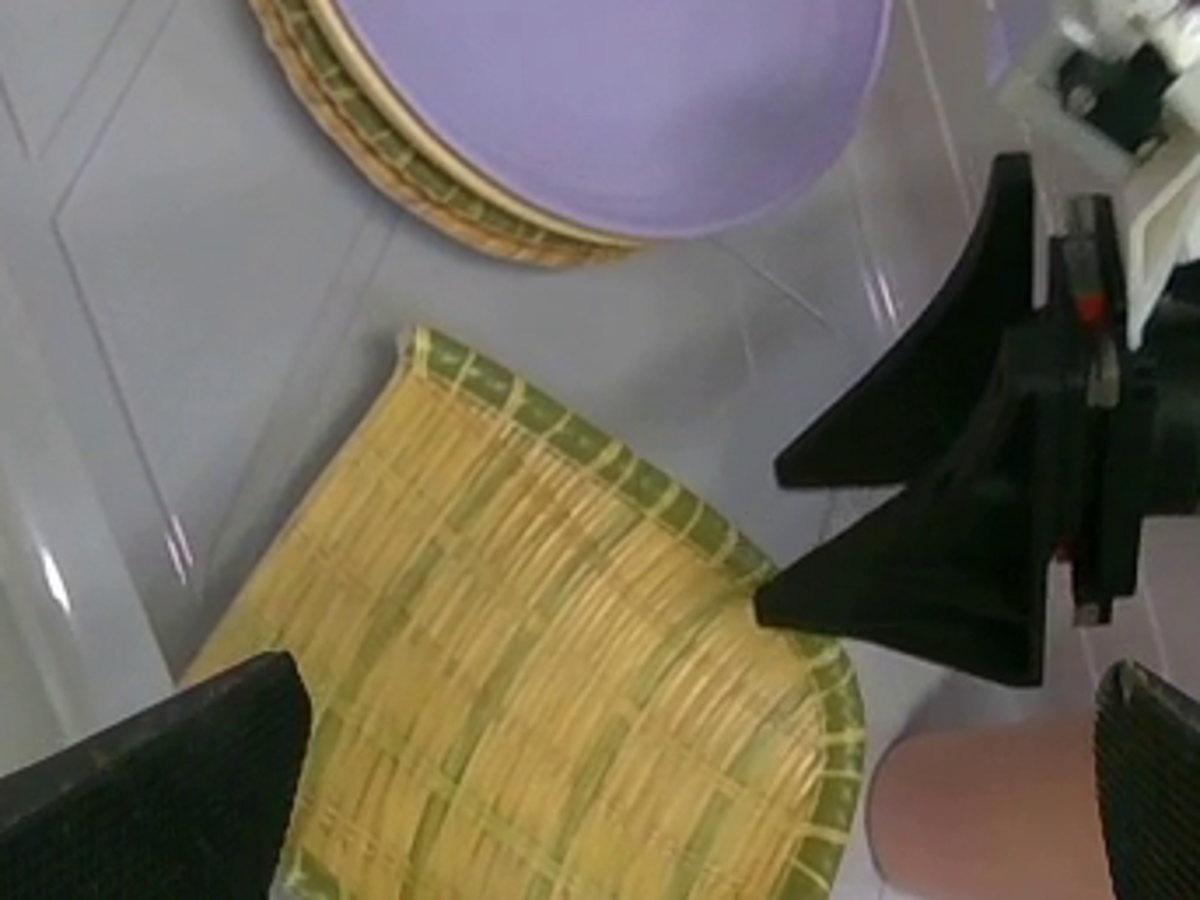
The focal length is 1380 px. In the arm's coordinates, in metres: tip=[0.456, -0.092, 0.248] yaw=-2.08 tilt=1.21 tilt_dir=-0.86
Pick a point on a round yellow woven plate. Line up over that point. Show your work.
Round yellow woven plate: pixel (320, 5)
Where the gripper would land: (57, 732)
Gap right in the image ≈ 0.025 m
Gap up in the image ≈ 0.169 m
Image right, in the arm's axes = (cos(yaw), sin(yaw)) = (cos(-2.08), sin(-2.08)) = (-0.487, -0.873)
Image up, in the arm's axes = (-sin(yaw), cos(yaw)) = (0.873, -0.487)
Move = gap right · image right + gap up · image up = 0.025 · (-0.487, -0.873) + 0.169 · (0.873, -0.487) = (0.135, -0.104) m
Goal = tip + move = (0.456, -0.092) + (0.135, -0.104) = (0.591, -0.196) m
Length of the move = √(0.135² + (-0.104)²) = 0.170 m
Lined up before the move (within 0.02 m)? 0.170 ≥ 0.02, so no
